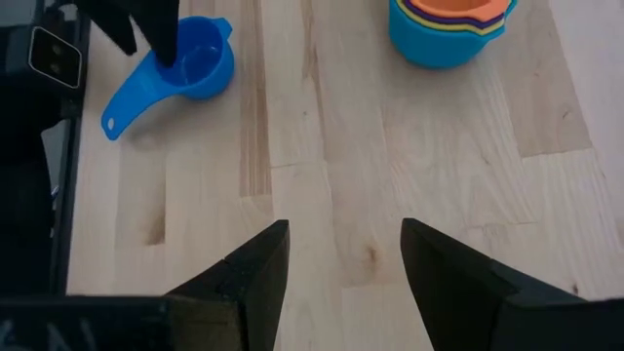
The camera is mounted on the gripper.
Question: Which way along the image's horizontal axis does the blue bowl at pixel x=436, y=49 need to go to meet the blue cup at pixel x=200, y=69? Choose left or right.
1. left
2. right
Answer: 1

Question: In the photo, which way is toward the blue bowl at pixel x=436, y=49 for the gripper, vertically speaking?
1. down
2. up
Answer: 2

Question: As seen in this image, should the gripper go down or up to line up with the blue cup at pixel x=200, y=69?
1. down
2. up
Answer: 2

